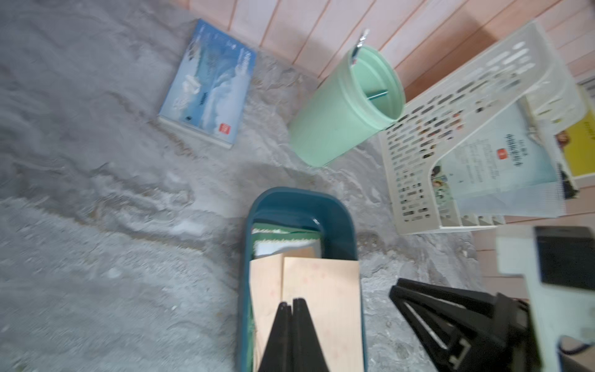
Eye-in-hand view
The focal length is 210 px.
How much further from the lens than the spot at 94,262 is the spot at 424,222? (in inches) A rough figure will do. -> About 7 inches.
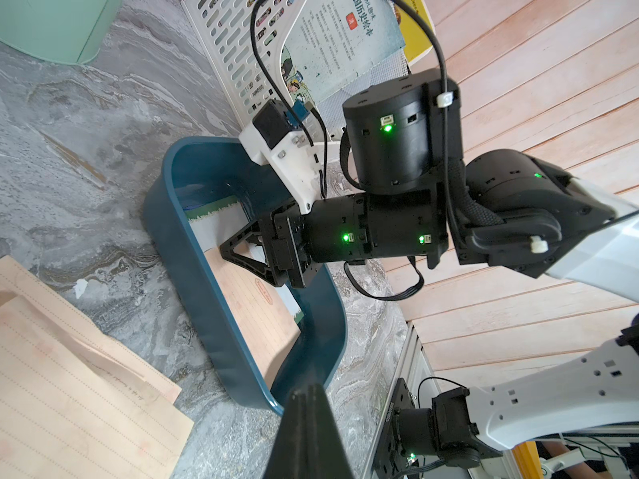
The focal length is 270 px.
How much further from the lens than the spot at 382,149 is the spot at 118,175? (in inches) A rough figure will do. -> About 2 inches.
